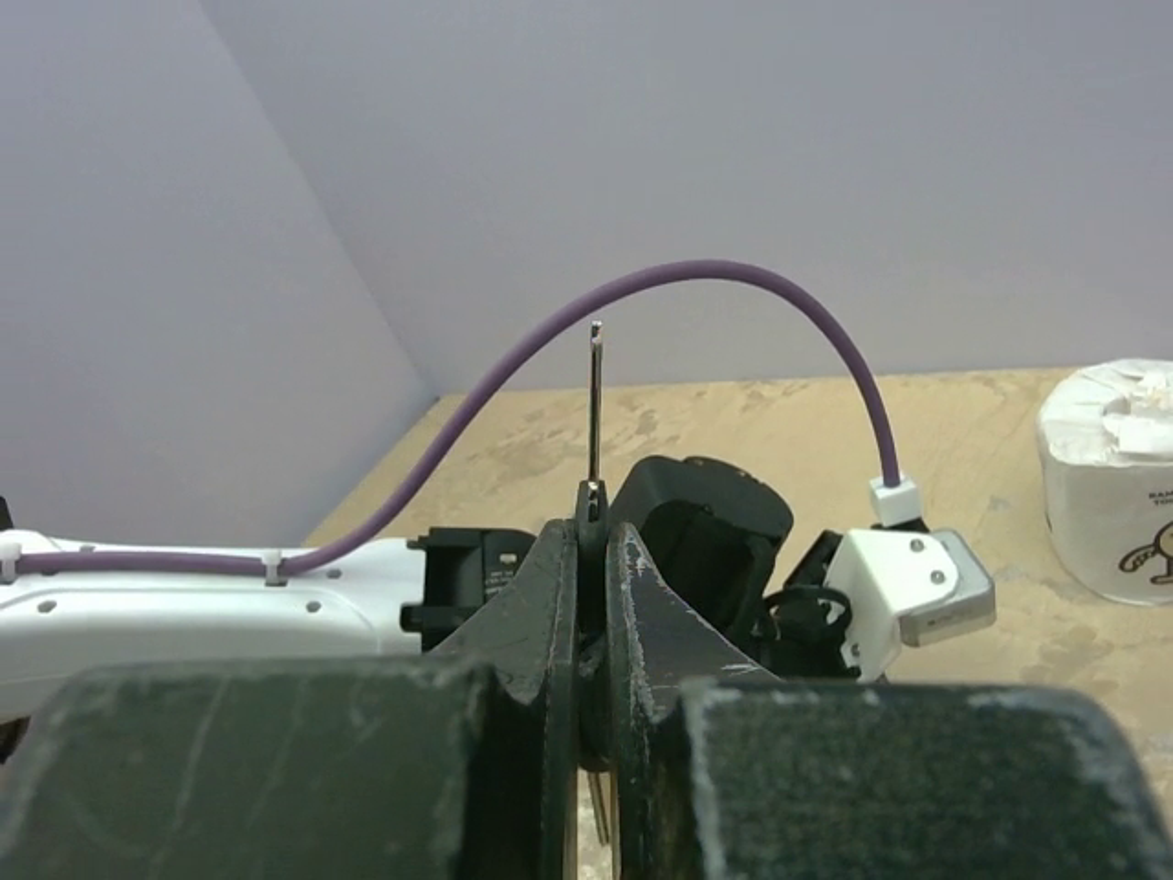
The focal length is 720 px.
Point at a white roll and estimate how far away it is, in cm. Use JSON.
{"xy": [1106, 420], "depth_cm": 41.3}
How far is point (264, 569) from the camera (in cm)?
29.2
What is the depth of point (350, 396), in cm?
100.1
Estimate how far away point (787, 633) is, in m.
0.347
